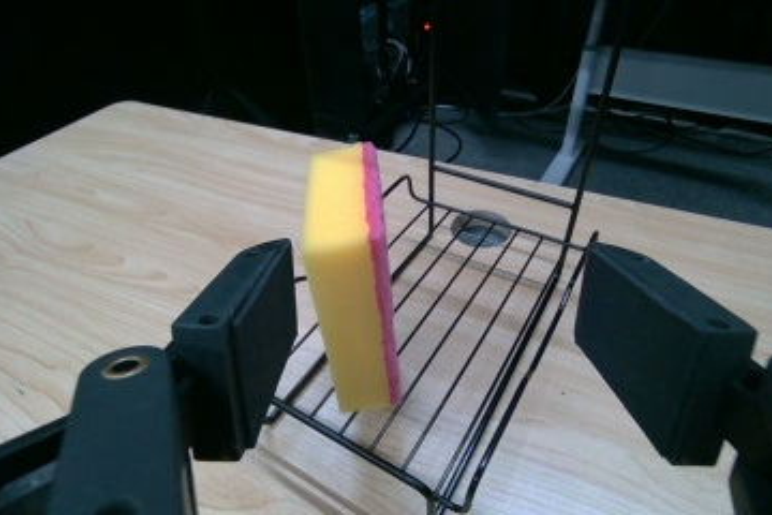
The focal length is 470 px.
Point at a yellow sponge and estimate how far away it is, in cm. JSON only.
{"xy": [348, 282], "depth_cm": 17.1}
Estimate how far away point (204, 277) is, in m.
0.36
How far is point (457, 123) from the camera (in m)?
1.84
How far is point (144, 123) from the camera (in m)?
0.58
